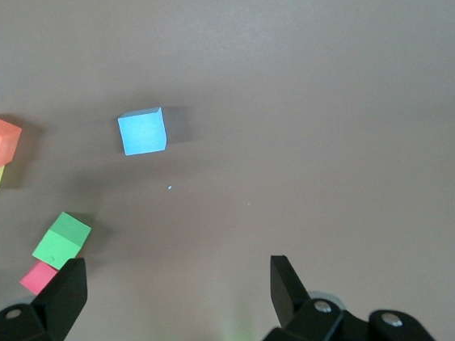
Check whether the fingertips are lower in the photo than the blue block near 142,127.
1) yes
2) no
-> 1) yes
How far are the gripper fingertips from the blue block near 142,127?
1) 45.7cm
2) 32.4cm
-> 2) 32.4cm
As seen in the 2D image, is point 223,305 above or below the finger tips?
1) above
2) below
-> 2) below
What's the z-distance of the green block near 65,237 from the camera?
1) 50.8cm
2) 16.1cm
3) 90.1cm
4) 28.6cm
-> 1) 50.8cm
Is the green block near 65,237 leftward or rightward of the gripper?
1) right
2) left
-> 2) left
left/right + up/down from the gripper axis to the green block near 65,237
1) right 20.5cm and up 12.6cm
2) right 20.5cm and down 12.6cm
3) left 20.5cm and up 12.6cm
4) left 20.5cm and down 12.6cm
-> 4) left 20.5cm and down 12.6cm
